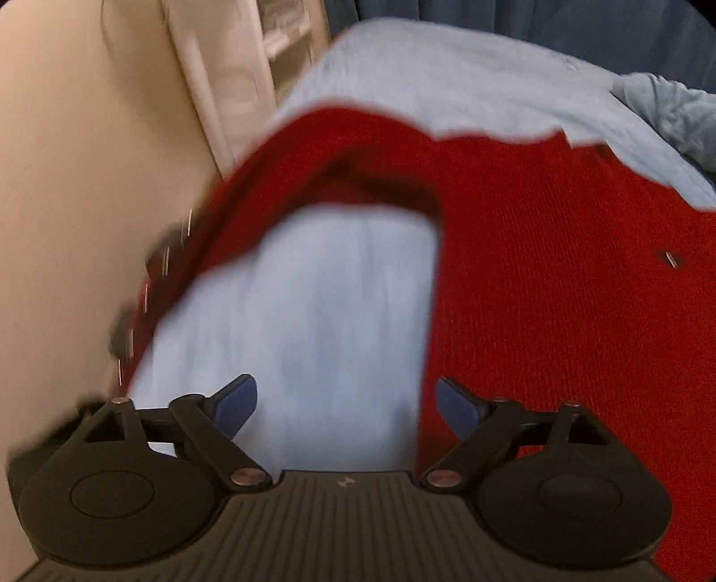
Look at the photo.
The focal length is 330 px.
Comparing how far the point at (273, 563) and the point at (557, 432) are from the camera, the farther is the point at (557, 432).
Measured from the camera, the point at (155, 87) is 65.1 cm away.
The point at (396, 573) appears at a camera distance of 3.6 cm.
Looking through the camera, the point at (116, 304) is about 70.4 cm away.
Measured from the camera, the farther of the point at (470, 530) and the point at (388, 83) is the point at (388, 83).
